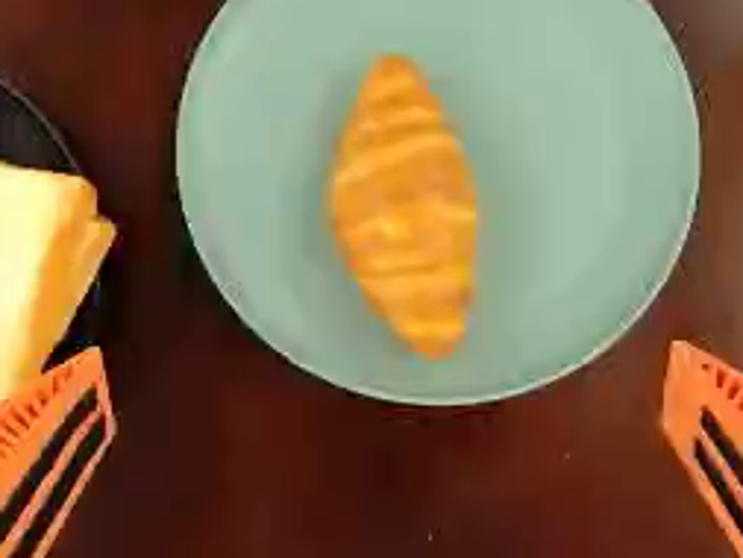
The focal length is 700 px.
Question: If both were equally far from the lens, would the green plate @ (550, 63) block more of the view behind it than the croissant @ (400, 195)?
Answer: yes

Question: From a fixed spot the same distance from both, which of the green plate @ (550, 63) or the croissant @ (400, 195) would need more zoom to fill the frame?
Answer: the croissant

Question: To get the green plate @ (550, 63) centred in the shot as soon as possible, should the camera turn right or left?
Answer: right

